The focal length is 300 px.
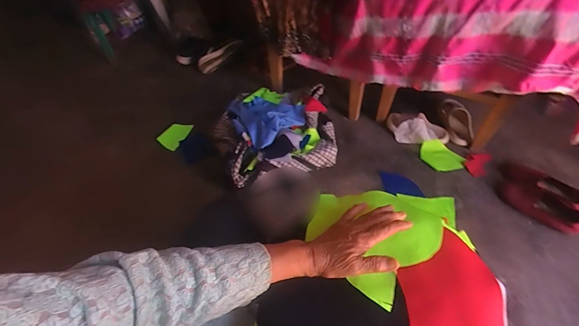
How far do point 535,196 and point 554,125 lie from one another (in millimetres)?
291

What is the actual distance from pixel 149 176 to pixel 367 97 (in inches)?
39.97

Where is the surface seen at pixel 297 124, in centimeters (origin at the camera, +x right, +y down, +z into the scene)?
(3.0, -14.3, 111.5)

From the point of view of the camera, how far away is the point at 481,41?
27.29 inches

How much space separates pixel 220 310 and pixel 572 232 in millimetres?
1042

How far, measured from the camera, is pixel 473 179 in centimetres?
101.9

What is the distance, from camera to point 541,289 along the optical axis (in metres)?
0.81

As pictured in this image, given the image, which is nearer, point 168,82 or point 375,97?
point 375,97

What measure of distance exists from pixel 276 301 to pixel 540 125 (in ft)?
3.69

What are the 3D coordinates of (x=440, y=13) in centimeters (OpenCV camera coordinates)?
(34.6, -34.3, 68.2)

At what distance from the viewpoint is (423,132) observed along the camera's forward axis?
1099 mm

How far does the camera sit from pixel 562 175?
1.04 meters

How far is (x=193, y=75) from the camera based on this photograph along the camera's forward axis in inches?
55.44

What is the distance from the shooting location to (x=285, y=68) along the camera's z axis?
1360mm

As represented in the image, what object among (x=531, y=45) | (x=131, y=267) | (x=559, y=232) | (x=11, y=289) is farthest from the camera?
(x=559, y=232)

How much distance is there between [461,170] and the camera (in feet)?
3.42

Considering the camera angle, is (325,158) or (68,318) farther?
(325,158)

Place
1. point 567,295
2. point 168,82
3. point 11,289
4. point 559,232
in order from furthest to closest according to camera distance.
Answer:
point 168,82 → point 559,232 → point 567,295 → point 11,289

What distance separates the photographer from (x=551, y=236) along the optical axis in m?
0.90

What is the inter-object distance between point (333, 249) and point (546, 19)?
25.70 inches

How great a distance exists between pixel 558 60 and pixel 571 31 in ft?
0.19

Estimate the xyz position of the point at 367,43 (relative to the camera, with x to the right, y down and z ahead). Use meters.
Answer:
(0.224, -0.344, 0.853)
